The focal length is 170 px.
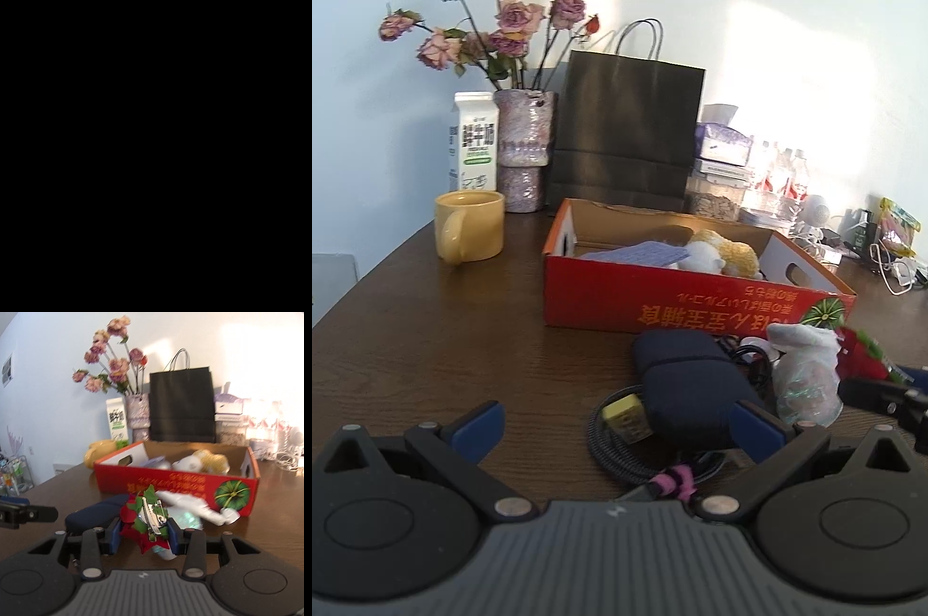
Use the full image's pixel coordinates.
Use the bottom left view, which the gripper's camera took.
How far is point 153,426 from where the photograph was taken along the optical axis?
0.713 m

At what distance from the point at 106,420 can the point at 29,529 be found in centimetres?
77.6

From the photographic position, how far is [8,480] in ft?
4.657

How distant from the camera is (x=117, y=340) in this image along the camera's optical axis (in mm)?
741

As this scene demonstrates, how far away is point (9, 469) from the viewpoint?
1309mm

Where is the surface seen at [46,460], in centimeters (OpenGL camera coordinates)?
(-92.0, 4.7, -133.3)

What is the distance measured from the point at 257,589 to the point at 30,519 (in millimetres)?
184

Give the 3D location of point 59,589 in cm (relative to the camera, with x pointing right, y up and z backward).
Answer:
(-3.0, -3.9, -3.9)

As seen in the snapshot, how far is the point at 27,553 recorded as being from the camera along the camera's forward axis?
0.182ft

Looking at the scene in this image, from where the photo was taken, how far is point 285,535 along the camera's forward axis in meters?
0.195

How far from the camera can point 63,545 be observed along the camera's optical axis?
69 mm

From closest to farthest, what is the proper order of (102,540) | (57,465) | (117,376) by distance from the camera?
(102,540) → (117,376) → (57,465)

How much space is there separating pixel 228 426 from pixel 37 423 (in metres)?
1.435

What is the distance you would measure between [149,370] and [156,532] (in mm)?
796

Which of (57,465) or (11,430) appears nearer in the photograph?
(57,465)

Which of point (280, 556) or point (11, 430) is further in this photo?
point (11, 430)

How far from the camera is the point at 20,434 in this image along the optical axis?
1.444 meters
